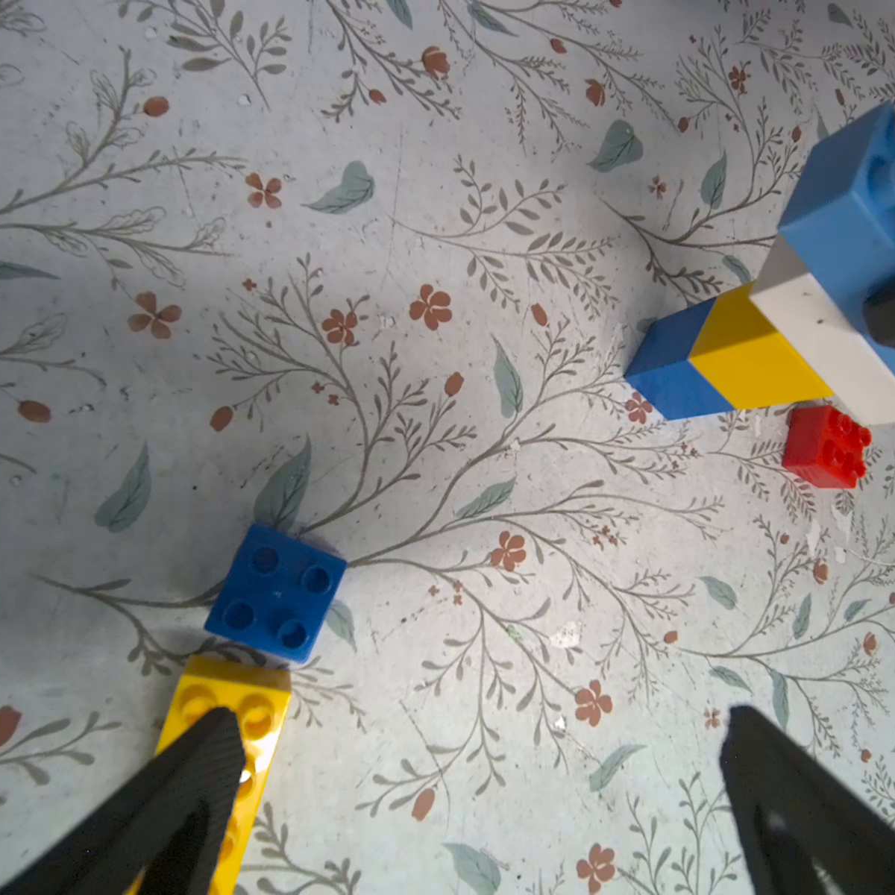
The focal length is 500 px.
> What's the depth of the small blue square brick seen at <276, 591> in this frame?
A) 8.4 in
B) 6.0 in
B
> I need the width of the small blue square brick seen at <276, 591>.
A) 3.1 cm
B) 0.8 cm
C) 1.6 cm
A
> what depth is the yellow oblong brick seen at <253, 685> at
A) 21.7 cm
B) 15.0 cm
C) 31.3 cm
B
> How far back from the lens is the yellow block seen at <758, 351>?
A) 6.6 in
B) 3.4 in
A
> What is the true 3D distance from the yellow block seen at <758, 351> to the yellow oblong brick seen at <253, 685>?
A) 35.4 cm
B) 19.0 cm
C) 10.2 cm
B
